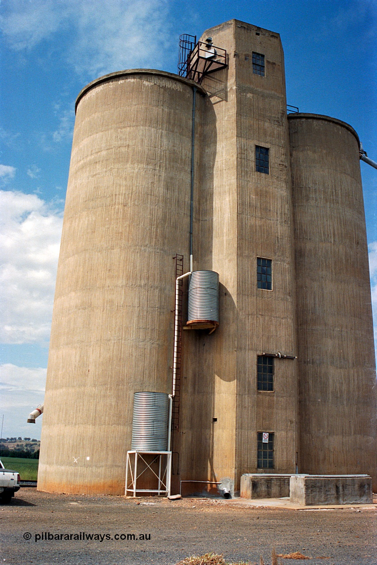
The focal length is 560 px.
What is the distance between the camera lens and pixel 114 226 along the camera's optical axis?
28109 mm

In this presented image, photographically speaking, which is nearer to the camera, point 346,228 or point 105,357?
point 105,357

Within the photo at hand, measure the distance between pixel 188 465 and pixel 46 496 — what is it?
6.62 meters

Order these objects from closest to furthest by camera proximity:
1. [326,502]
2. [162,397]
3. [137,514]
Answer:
[137,514] → [326,502] → [162,397]

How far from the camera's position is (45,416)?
28.0m

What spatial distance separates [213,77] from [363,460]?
2264 cm

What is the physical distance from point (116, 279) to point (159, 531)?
15.3 m

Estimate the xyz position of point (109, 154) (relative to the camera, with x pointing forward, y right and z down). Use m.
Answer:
(29.56, -4.16, -6.73)

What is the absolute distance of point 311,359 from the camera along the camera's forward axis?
1205 inches

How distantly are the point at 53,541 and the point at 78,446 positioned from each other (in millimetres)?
13999

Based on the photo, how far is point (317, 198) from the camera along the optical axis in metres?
33.3

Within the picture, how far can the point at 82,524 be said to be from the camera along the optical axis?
1422 cm

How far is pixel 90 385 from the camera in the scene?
2597 cm

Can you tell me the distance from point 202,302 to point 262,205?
20.7 ft

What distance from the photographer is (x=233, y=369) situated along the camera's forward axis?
2602 centimetres

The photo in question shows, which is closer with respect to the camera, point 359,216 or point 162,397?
point 162,397

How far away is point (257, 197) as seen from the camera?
2902cm

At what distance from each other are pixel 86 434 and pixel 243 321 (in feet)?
29.1

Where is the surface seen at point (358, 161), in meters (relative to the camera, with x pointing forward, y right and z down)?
(36.16, 10.94, -7.80)

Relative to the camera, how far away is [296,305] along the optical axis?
31.4 metres

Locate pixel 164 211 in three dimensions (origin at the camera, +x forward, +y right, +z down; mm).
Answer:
(28594, -1236, -3607)

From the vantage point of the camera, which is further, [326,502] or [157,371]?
[157,371]

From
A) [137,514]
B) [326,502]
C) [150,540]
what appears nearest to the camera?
[150,540]
